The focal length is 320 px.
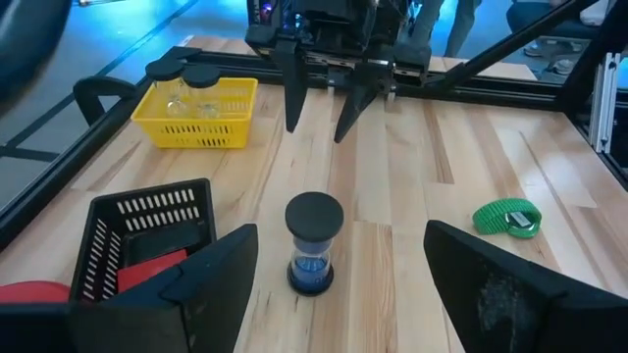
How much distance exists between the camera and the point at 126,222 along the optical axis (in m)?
0.33

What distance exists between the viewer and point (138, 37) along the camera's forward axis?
2782mm

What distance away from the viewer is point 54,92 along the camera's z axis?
2128 mm

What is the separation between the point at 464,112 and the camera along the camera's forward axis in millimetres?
543

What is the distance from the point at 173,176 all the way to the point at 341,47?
267 millimetres

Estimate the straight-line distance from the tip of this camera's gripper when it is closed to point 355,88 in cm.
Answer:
21.8

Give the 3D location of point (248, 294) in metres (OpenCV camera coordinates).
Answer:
(-0.020, 0.034, 0.094)

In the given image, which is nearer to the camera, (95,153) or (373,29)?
(373,29)

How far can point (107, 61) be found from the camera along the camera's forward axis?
96.75 inches

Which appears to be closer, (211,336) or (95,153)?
(211,336)

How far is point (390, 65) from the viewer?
0.932 feet

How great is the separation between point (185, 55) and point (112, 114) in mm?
205

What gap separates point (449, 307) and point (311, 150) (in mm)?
378

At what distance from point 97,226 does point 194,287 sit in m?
0.30

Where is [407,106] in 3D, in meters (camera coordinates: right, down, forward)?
(0.159, -0.127, 0.549)

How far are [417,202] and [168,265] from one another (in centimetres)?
28.7

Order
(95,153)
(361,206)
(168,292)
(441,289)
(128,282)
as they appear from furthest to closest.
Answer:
1. (95,153)
2. (361,206)
3. (128,282)
4. (441,289)
5. (168,292)

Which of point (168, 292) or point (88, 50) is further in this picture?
point (88, 50)

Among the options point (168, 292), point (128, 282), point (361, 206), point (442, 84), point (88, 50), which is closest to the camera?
point (168, 292)

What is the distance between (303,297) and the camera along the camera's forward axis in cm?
30.4

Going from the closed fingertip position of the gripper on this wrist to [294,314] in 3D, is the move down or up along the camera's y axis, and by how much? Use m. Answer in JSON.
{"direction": "down", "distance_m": 0.105}

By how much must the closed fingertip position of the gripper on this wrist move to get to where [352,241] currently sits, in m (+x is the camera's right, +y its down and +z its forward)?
(0.030, 0.049, 0.240)

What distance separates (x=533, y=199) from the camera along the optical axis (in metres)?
0.40

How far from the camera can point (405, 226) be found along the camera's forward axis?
0.37 metres

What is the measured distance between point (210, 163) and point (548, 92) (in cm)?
59.6

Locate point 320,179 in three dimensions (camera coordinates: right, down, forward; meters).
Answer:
(0.006, 0.001, 0.416)

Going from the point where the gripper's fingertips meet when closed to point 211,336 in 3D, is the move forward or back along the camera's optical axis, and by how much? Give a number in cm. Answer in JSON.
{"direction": "back", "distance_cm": 4.0}
